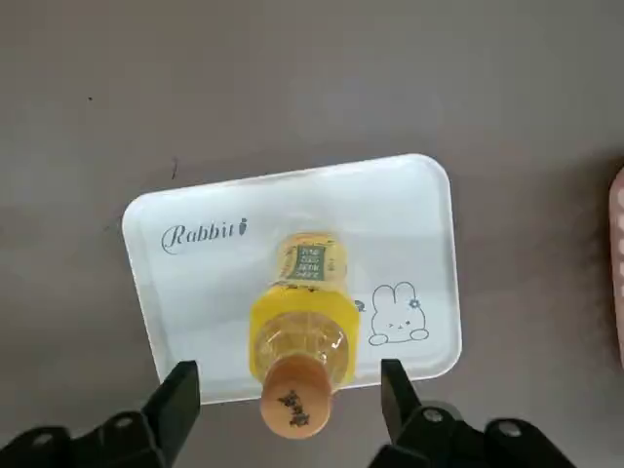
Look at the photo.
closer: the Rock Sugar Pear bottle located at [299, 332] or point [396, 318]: The Rock Sugar Pear bottle located at [299, 332]
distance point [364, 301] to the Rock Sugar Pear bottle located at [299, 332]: 19.9 cm
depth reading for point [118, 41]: 33.0 cm
